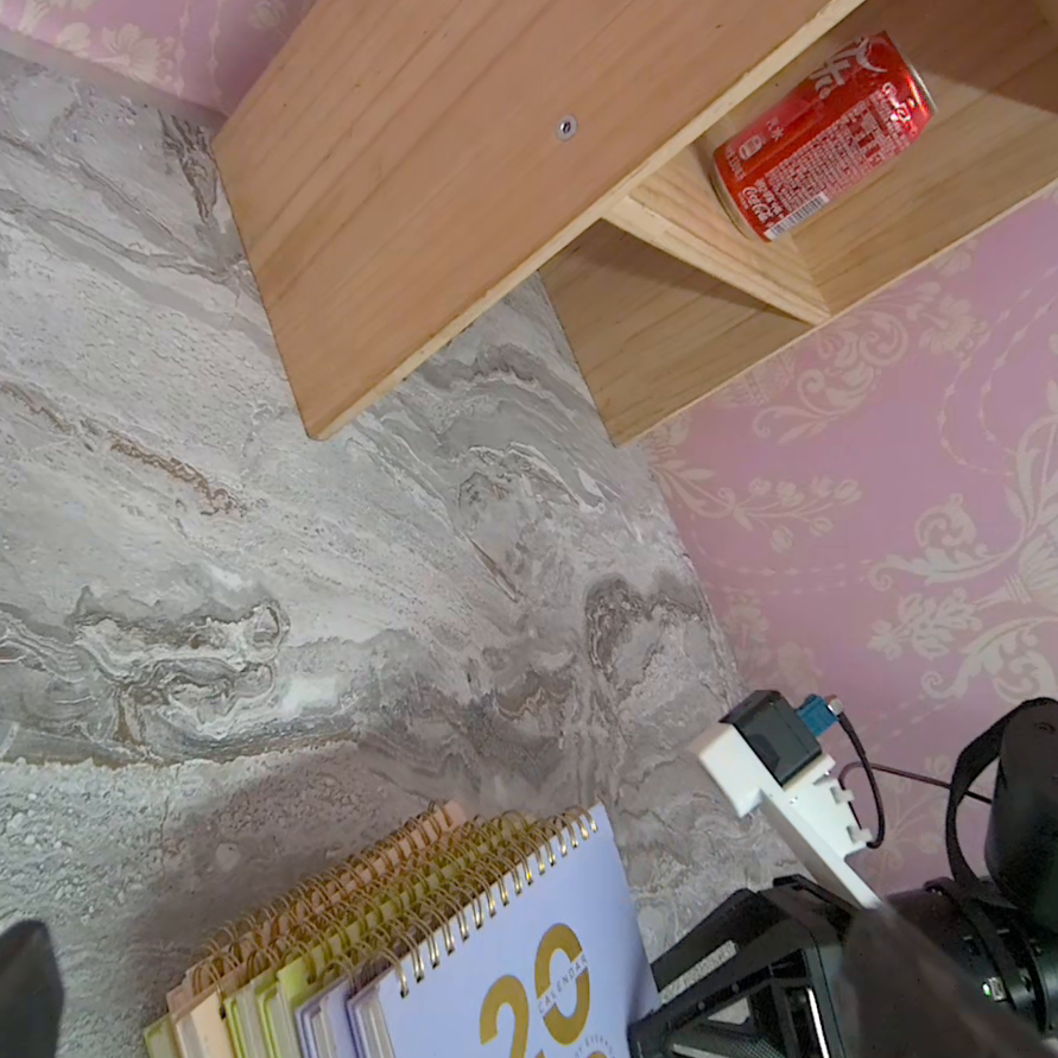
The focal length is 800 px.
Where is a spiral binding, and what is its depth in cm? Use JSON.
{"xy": [492, 893], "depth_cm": 29.1}
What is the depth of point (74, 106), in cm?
43.8
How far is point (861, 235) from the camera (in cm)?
62.8
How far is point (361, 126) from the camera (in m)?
0.426
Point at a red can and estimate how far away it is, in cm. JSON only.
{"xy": [856, 112], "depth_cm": 44.6}
